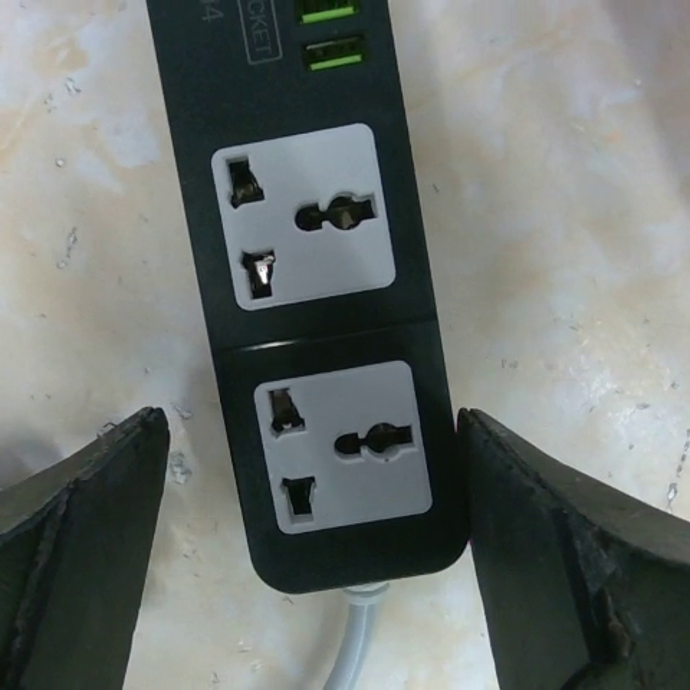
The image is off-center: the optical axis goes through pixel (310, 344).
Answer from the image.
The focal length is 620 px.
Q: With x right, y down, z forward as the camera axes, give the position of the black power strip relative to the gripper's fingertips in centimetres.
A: (-0.6, -7.2, -2.4)
